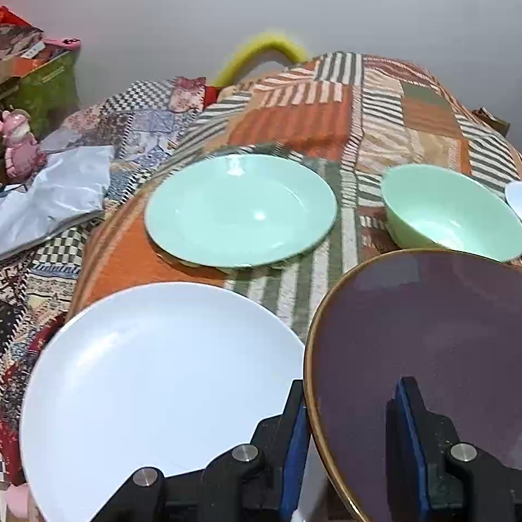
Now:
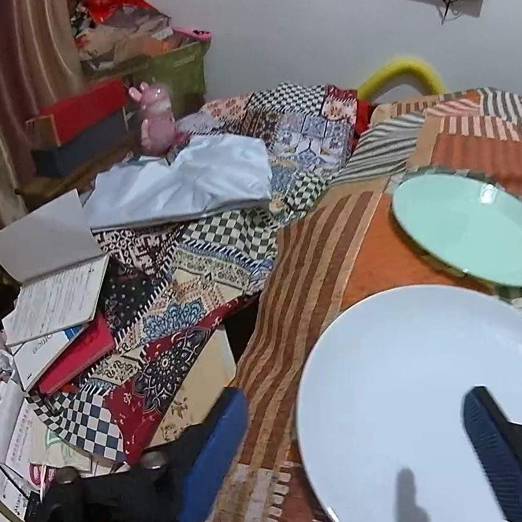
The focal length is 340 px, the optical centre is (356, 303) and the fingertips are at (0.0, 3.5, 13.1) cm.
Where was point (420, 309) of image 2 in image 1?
[131, 312]
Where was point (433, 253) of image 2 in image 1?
[164, 249]
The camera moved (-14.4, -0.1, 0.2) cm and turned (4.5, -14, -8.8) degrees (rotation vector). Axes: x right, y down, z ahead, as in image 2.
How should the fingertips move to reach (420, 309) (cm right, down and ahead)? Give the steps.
In image 1: (131, 312)
Lens distortion: too large to triangulate
Estimated depth: about 22.3 cm
Right of the camera = (x - centre x) * depth / focal length = (420 - 356) * 22.3 / 340 = 4.2 cm
Down from the camera = (y - centre y) * depth / focal length = (309 - 303) * 22.3 / 340 = 0.4 cm
From the fingertips = (right, down, depth) - fingertips = (4.2, 0.4, 22.3) - (0.0, 3.5, 13.1) = (4.2, -3.1, 9.2) cm
Between the fingers? no
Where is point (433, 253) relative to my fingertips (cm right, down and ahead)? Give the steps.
In image 1: (164, 249)
Lens distortion: too large to triangulate
Estimated depth: about 26.6 cm
Right of the camera: about 6.2 cm
Down from the camera: about -4.0 cm
From the fingertips = (right, down, depth) - fingertips = (6.2, -4.0, 26.6) - (0.0, 3.5, 13.1) = (6.2, -7.5, 13.5) cm
Between the fingers? no
